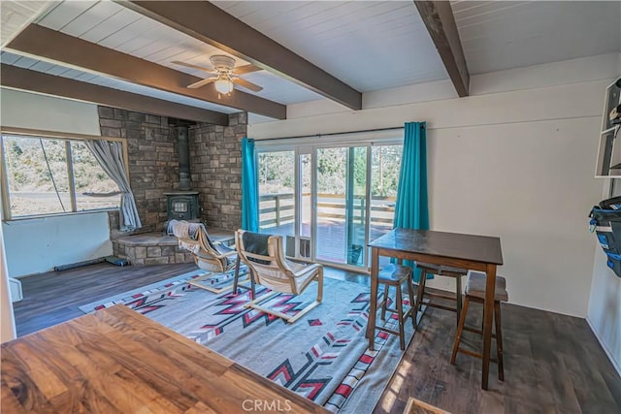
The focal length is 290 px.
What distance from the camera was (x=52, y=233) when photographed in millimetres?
4438

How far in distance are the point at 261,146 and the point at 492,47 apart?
3653mm

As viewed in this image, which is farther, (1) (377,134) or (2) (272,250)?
(1) (377,134)

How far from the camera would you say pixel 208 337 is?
261 centimetres

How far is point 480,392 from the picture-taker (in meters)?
1.98

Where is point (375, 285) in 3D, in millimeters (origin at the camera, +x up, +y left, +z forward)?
(-659, -541, 2402)

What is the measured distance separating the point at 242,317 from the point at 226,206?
325 centimetres

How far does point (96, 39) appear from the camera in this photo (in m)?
2.52

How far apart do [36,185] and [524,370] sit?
6317 millimetres

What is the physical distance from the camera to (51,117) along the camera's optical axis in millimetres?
4293

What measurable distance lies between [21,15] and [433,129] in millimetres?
3753

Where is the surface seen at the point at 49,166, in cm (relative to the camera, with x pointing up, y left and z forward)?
(63, 403, 441)

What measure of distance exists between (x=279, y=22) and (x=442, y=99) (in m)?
2.27

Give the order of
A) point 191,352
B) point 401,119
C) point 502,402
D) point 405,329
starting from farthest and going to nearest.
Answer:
point 401,119 → point 405,329 → point 502,402 → point 191,352

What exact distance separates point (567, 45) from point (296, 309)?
359 cm

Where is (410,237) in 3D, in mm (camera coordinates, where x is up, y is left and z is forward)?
(-283, -943, 2691)

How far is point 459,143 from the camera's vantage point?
3.46m

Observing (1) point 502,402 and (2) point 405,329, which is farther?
(2) point 405,329

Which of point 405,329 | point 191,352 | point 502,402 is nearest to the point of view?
point 191,352

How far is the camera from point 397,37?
244 centimetres

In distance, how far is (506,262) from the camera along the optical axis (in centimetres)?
329

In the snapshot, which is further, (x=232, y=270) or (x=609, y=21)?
(x=232, y=270)

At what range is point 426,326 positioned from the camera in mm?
2818
